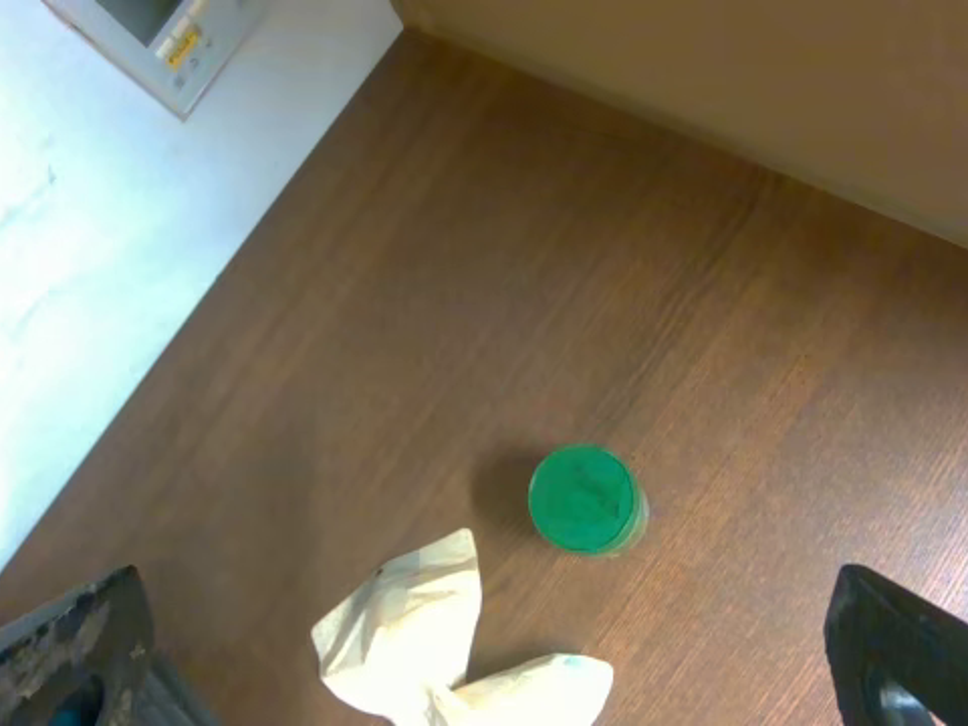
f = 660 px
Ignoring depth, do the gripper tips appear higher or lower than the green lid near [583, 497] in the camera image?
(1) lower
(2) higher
1
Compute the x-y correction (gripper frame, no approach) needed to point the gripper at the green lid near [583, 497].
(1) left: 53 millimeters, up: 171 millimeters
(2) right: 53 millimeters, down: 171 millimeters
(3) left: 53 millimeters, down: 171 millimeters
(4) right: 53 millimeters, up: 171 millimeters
2
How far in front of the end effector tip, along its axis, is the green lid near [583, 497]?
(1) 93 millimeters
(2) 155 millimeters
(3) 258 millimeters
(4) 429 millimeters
3
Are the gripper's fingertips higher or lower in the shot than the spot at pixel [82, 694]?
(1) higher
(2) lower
1
